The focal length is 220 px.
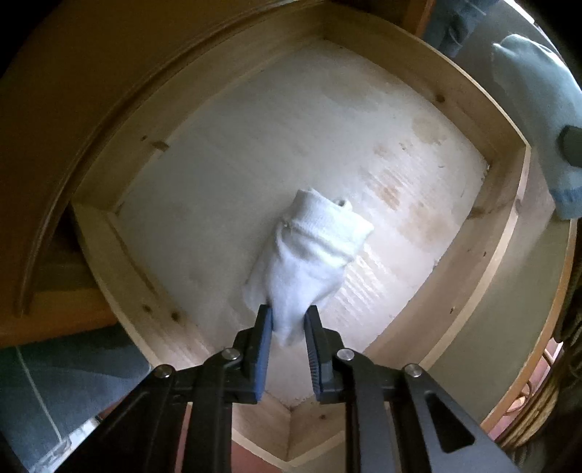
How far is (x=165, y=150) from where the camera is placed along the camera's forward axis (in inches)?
6.26

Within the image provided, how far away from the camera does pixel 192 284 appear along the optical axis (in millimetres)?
146

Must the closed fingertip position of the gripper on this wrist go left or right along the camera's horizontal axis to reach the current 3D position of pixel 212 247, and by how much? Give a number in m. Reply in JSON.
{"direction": "left", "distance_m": 0.051}

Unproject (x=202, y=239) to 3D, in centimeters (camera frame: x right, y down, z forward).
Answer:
(-5.9, -0.7, 14.9)

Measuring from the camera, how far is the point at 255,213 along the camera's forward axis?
14.8 centimetres

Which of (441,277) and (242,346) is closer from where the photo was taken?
(242,346)

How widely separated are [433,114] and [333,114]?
0.103 m

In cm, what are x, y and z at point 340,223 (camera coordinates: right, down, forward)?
(2.6, -1.3, 10.6)

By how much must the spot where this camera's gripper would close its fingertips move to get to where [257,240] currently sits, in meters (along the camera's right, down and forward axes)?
(-0.019, -0.041, 0.015)

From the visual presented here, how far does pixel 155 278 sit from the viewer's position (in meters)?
0.148

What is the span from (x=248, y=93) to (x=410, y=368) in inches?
8.55

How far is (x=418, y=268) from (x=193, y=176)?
178 millimetres

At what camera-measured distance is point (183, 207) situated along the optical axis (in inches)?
5.98

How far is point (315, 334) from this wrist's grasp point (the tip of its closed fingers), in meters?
0.048

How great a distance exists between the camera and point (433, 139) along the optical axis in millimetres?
145

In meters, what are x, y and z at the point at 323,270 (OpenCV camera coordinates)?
(0.017, 0.010, 0.105)

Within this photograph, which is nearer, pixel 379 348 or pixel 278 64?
pixel 379 348

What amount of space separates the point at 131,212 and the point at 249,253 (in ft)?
0.371

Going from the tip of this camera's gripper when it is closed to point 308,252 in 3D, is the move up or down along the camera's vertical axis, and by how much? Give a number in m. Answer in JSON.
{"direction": "up", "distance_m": 0.033}

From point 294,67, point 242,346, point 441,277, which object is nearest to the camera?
point 242,346

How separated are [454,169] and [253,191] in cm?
16.8

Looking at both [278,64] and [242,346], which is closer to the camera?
[242,346]

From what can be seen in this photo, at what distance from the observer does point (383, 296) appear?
13.7 centimetres

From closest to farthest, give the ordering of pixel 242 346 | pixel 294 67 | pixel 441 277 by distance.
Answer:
pixel 242 346, pixel 441 277, pixel 294 67

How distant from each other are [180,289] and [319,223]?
108 millimetres

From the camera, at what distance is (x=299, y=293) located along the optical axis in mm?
105

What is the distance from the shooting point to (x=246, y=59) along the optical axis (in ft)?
0.510
